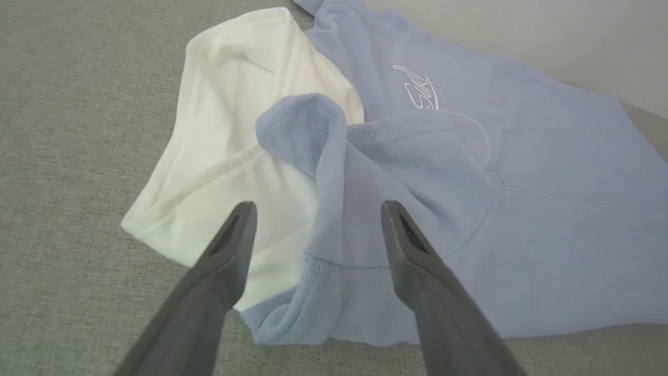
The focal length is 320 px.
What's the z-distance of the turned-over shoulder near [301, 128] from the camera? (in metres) Looks like 0.170m.
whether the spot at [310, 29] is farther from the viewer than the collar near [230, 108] Yes.
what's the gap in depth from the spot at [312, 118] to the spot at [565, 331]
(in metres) by 0.029m
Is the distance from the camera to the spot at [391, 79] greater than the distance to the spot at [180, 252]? Yes.
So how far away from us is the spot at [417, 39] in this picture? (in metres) Roughly 0.332m.
